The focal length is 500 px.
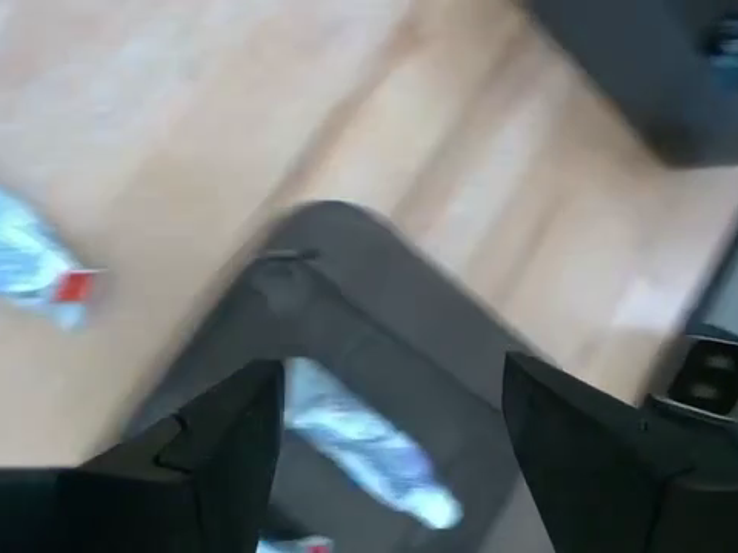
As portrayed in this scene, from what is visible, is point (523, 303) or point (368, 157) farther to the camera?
point (523, 303)

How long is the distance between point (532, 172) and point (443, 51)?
3.08 inches

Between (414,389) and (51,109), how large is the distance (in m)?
0.199

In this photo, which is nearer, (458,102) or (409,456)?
(409,456)

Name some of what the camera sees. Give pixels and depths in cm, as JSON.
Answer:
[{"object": "white-and-pale-blue mini tube", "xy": [365, 446], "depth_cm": 21.1}]

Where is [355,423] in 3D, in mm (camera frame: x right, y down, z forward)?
(-6, 62, 208)

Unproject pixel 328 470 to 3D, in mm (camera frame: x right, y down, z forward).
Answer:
(-19, 91, 230)

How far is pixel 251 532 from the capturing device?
0.268 feet

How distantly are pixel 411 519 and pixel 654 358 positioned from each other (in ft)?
0.573

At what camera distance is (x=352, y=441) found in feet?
0.688

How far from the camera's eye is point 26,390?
0.190 metres

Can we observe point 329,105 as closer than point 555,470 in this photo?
No

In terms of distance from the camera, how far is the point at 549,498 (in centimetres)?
8.7

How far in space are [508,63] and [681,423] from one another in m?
0.210

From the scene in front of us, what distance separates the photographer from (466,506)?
0.257 metres

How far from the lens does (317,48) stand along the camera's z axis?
22.6 cm

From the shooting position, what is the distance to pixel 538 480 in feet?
0.298

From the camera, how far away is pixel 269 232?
221 millimetres
